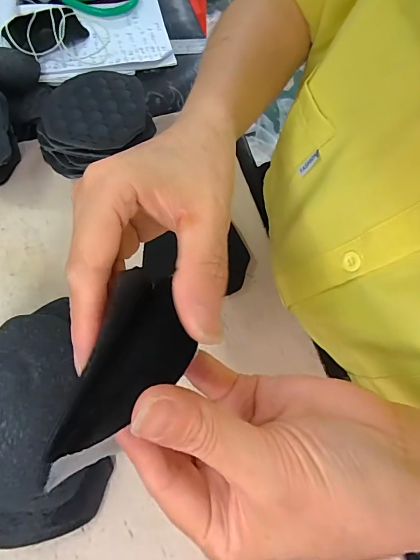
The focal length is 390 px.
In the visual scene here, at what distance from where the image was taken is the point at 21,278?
324mm

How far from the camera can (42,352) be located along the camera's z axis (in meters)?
0.28

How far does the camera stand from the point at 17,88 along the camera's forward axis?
36.0cm

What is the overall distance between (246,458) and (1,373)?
0.19m

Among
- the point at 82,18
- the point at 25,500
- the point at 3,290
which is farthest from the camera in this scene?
the point at 82,18

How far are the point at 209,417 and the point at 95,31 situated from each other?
19.28 inches

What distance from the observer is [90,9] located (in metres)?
0.44

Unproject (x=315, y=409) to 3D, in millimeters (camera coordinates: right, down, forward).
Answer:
(41, 50, 187)

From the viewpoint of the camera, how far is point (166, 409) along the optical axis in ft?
0.46

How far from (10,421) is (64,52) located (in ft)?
1.31

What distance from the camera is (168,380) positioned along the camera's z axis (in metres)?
0.16

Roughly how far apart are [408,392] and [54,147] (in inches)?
11.97

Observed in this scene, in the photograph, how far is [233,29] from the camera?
0.25 metres

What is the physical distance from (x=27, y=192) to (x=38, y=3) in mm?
316

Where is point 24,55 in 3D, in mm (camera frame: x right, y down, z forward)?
(-215, -258, 378)

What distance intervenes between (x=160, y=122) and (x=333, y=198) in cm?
22.4

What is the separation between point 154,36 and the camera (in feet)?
1.50

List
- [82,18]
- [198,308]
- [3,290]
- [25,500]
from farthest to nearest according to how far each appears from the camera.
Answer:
[82,18] > [3,290] > [25,500] > [198,308]

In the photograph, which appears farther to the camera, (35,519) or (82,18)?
(82,18)

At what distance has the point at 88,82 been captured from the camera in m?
0.33

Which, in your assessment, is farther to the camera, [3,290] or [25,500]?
[3,290]

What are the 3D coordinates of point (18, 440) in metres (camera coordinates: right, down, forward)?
(-0.125, 0.098, 0.258)
